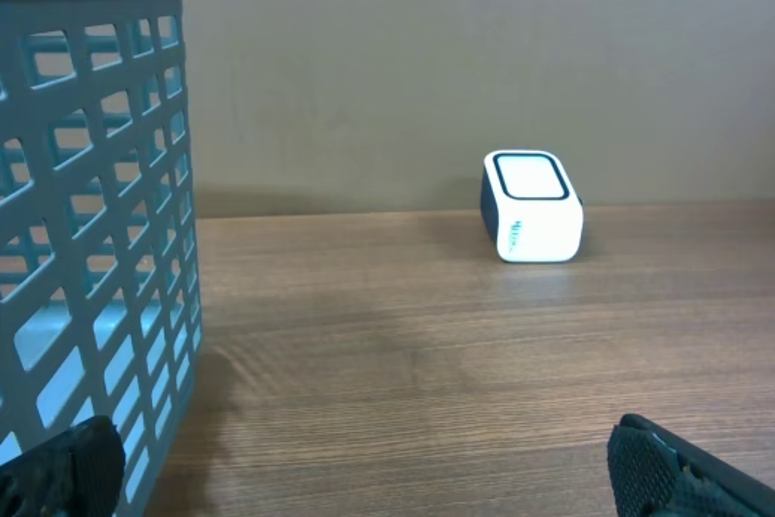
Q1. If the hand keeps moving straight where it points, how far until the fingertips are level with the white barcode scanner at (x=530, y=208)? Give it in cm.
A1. Roughly 40.2cm ahead of the tips.

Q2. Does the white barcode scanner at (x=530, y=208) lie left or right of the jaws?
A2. My answer: right.

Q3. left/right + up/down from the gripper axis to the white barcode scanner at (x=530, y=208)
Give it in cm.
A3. Move 16.3cm to the right and 8.9cm down.

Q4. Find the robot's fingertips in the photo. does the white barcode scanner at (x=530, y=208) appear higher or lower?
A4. In the photo, the white barcode scanner at (x=530, y=208) appears higher than the robot's fingertips.

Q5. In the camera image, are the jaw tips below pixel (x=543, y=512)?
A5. No.

